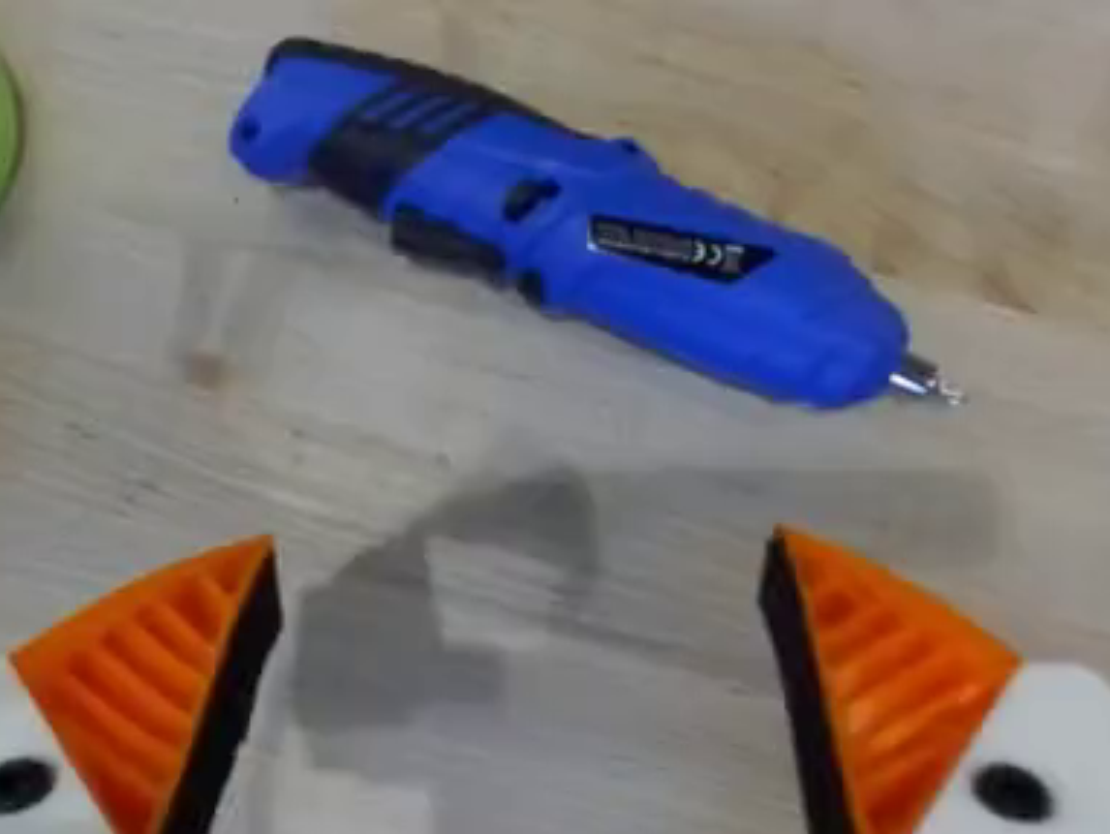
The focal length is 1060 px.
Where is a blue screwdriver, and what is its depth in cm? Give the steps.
Pixel: (559, 248)
Opposite edges: (570, 319), (639, 149)
Size in pixels = sqrt((639 - 570)^2 + (319 - 149)^2) = 183 px
Physical size ≈ 5.2 cm
Distance = focal length * physical size / size in pixels = 1060 * 5.2 / 183 = 30.1 cm
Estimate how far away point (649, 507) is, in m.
0.335
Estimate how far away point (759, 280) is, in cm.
29.1
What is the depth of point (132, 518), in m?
0.338
